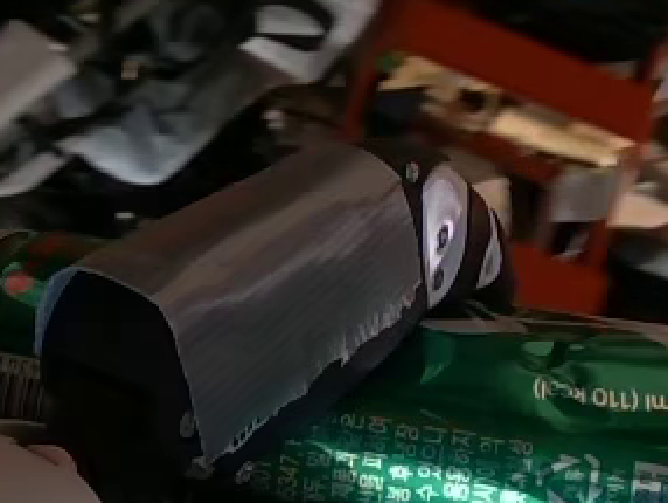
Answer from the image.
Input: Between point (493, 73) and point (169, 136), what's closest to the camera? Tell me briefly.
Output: Comparing point (493, 73) with point (169, 136), the nearer to the camera is point (493, 73).
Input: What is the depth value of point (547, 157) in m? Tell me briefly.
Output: Point (547, 157) has a depth from the camera of 1.47 m.
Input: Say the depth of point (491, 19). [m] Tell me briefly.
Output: In camera coordinates, point (491, 19) has a depth of 1.44 m.
